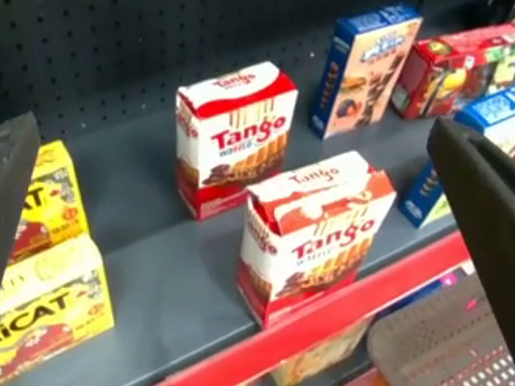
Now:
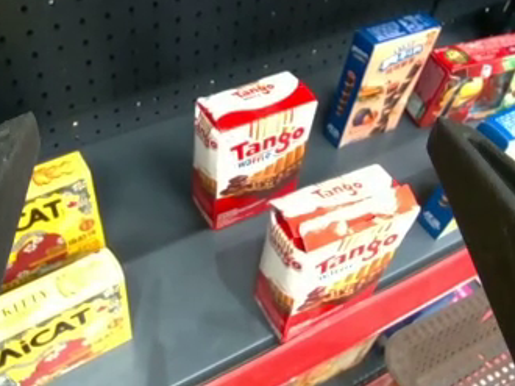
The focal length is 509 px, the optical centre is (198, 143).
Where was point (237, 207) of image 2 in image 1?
[221, 196]
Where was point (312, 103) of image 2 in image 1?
[292, 93]
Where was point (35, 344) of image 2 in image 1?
[14, 328]
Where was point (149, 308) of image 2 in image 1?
[133, 298]
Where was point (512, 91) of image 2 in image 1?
[496, 82]
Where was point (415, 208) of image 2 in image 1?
[392, 194]
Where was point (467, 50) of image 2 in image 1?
[450, 42]
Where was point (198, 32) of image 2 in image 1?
[183, 24]
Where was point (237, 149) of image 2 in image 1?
[218, 137]
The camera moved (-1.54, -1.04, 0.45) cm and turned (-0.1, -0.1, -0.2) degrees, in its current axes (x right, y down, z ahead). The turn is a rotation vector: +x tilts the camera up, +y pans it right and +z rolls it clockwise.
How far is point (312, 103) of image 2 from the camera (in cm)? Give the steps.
Match in image 1: (292, 93)
Lens distortion: small
Without the rotation = (292, 93) rotated by (0.1, 0.1, 0.2) degrees = (293, 92)
Shift in x = 293 - 312 = -19 px
Pixels from centre = 293 - 198 = 95 px
Depth = (focal length × move right - pixels from centre × move ahead) / shift = (509 × (-1.54) - 95 × 0.45) / (-19) = (-783.86 - 42.75) / (-19) = -826.61 / (-19) = 43.5 cm
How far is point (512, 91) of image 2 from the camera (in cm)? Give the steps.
Match in image 1: (496, 82)
Lens distortion: too large to triangulate
Depth by eye ≈ 59.4 cm
